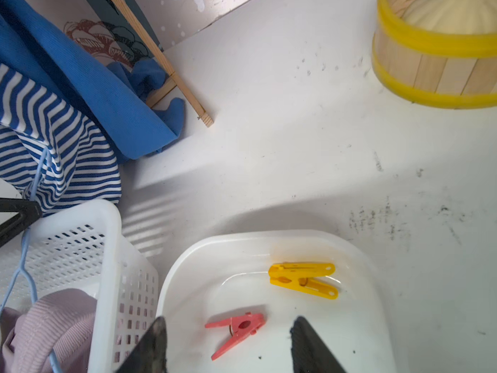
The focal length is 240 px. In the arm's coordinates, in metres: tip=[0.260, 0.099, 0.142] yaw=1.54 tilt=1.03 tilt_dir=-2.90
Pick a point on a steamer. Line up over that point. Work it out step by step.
Steamer: pixel (462, 76)
Spot straight below the gripper: (292, 333)
Error right in the image: about 0.166 m
Error up in the image: about 0.173 m
Image right, in the arm's axes = (cos(yaw), sin(yaw)) = (cos(1.54), sin(1.54)) = (0.031, 1.000)
Image up, in the arm's axes = (-sin(yaw), cos(yaw)) = (-1.000, 0.031)
Move = error right * image right + error up * image up = 0.166 * (0.031, 1.000) + 0.173 * (-1.000, 0.031) = (-0.168, 0.171) m
Target = tip + move = (0.260, 0.099) + (-0.168, 0.171) = (0.092, 0.270) m
Length of the move = sqrt((-0.168)^2 + 0.171^2) = 0.240 m
Lined up to begin with (within 0.02 m)? 0.240 >= 0.02, so no
